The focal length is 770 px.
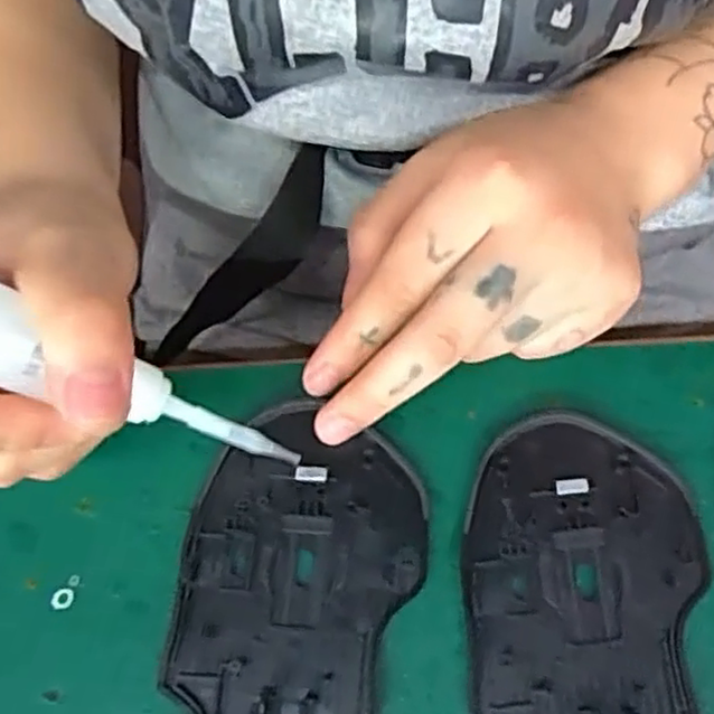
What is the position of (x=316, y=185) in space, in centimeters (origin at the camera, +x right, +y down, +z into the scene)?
(-1.6, -7.1, 33.7)

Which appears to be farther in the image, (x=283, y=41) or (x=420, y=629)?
(x=283, y=41)

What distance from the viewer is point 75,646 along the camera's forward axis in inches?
9.48

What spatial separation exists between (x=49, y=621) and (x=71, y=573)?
1.6cm

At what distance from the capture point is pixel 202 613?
238 millimetres

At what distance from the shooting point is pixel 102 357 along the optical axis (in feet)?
0.63

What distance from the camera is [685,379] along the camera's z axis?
255mm

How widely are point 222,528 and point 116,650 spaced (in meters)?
0.05

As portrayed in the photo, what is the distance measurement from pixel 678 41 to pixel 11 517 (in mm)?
281

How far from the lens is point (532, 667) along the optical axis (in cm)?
22.1

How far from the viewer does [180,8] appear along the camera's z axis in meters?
0.26

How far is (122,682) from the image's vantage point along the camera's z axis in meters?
0.23

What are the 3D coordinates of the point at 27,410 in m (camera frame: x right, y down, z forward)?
(-0.082, 0.014, 0.202)

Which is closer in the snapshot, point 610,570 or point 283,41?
point 610,570

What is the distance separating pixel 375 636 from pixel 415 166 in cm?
15.0

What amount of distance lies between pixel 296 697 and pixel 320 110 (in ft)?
0.68

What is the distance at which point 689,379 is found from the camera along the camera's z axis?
0.835 ft

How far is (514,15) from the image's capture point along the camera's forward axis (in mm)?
247

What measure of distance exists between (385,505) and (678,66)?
0.19m

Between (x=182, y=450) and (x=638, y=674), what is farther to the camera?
(x=182, y=450)

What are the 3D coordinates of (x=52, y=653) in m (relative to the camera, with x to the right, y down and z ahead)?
(-0.093, 0.092, 0.242)
